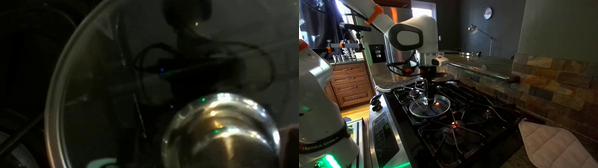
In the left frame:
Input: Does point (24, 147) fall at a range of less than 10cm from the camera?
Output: No
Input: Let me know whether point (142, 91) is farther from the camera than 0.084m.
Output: Yes
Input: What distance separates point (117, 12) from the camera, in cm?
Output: 18.1cm
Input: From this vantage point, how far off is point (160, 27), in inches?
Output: 7.4in
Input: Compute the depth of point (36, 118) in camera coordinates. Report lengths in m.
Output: 0.202m
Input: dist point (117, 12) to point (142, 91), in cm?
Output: 5.0cm
